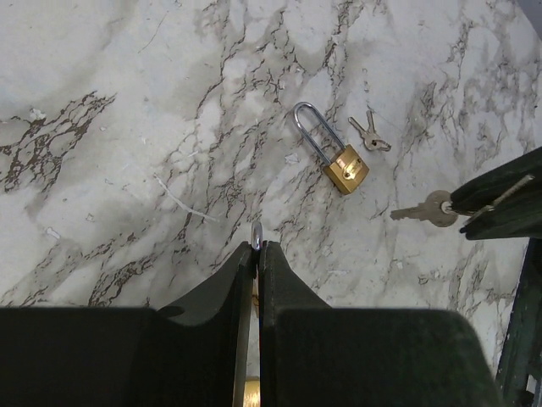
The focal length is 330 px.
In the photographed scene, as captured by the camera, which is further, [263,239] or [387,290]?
[387,290]

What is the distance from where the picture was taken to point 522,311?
33.7 centimetres

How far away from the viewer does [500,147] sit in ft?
1.244

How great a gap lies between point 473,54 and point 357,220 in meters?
0.294

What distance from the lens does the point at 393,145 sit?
287 mm

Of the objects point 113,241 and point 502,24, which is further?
point 502,24

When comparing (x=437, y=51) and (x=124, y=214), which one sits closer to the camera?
(x=124, y=214)

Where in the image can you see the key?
(428, 209)

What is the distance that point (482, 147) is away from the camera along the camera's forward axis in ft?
1.181

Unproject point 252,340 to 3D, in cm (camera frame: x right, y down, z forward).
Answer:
(-0.3, 1.8, 4.5)

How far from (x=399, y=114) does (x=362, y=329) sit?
30.3cm

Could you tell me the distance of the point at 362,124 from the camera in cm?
27.3

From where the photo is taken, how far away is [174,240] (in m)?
0.182

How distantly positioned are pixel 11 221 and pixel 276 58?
191 millimetres

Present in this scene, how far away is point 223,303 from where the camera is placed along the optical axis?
0.079 meters

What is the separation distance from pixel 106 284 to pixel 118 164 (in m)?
0.062

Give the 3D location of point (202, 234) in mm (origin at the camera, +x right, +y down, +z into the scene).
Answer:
(-41, 15, 191)

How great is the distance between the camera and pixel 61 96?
168mm
